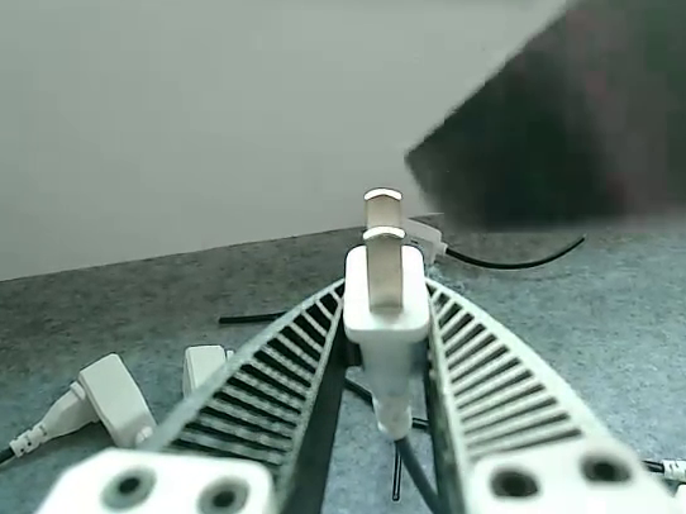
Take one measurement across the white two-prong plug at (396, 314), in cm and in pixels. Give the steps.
Real size ≈ 1.7 cm
Opposite edges: (343, 314), (429, 314)
Size in pixels = 429 − 343 = 86 px
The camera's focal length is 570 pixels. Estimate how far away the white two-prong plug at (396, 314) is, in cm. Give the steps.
Depth = focal length × real size / size in pixels = 570 × 1.7 / 86 = 11.3 cm
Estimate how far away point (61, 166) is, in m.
0.376
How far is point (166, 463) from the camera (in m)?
0.074
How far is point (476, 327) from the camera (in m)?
0.110
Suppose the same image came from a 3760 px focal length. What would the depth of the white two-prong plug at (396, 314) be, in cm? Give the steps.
Depth = focal length × real size / size in pixels = 3760 × 1.7 / 86 = 74.3 cm
